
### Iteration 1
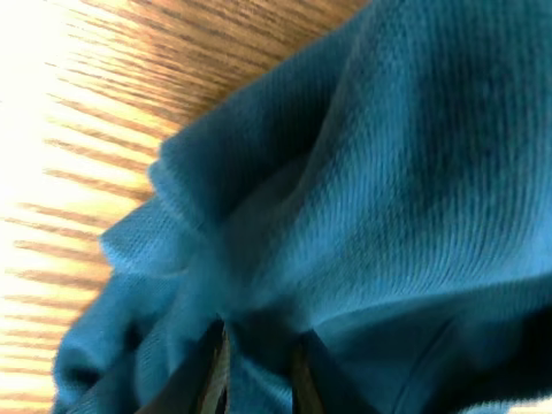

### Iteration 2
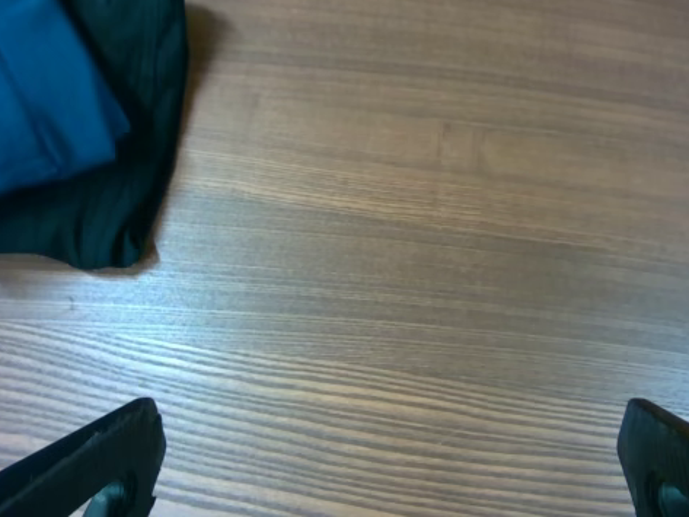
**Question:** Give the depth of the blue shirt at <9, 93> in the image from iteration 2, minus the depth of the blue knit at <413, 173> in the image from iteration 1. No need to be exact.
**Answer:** 20 cm

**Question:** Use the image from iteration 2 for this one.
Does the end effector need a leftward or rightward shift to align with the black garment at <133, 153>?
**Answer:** left

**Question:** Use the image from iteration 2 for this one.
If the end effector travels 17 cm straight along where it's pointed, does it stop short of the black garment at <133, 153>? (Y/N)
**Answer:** Y

